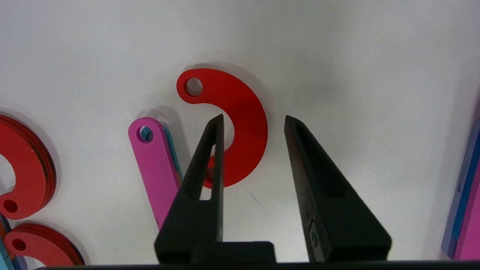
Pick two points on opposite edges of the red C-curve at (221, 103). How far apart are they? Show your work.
Real span: about 6.0 cm
Edge pixels: (204, 68), (254, 168)
Span in pixels = sqrt((254 - 204)^2 + (168 - 68)^2) = 112 px
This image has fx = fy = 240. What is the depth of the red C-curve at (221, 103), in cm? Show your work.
Depth = focal length * real span / span in pixels = 240 * 6.0 / 112 = 12.9 cm
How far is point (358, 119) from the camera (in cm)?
13.0
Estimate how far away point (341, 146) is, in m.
0.134
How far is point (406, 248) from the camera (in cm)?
14.6
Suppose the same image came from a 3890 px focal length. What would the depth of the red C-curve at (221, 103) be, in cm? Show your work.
Depth = focal length * real span / span in pixels = 3890 * 6.0 / 112 = 208.4 cm
